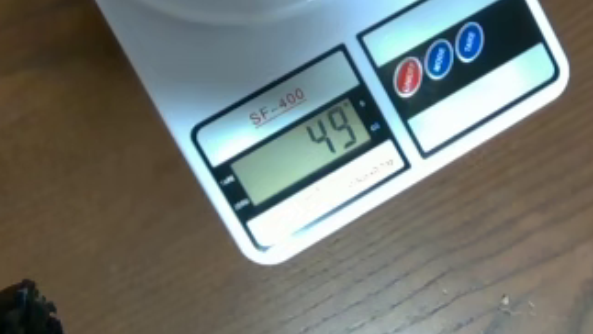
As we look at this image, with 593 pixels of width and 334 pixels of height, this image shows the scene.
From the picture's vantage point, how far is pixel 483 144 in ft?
0.82

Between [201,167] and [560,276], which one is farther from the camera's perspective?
[560,276]

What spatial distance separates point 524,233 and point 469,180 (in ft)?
0.11

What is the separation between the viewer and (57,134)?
9.72 inches

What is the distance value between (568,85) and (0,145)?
237mm

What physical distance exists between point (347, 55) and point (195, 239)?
9.6 cm

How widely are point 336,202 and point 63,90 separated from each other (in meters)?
0.12

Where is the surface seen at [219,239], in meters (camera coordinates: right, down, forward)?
(-0.031, 0.029, 0.248)

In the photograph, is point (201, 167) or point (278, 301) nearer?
point (201, 167)

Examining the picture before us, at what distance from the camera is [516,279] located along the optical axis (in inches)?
9.80

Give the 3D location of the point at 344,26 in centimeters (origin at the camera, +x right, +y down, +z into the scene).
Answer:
(1.9, -5.4, 22.6)

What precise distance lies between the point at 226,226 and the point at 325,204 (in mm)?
38

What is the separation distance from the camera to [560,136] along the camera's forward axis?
0.25 meters

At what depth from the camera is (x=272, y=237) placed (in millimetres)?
232

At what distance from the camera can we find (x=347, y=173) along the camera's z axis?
23.2 centimetres

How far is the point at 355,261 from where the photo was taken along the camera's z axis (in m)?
0.25

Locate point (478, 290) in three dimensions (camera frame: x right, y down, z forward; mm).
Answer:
(76, 52, 249)

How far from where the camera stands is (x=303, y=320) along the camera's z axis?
0.815ft

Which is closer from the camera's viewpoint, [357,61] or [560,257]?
[357,61]

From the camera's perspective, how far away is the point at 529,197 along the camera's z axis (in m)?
0.25

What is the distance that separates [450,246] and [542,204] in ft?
0.14
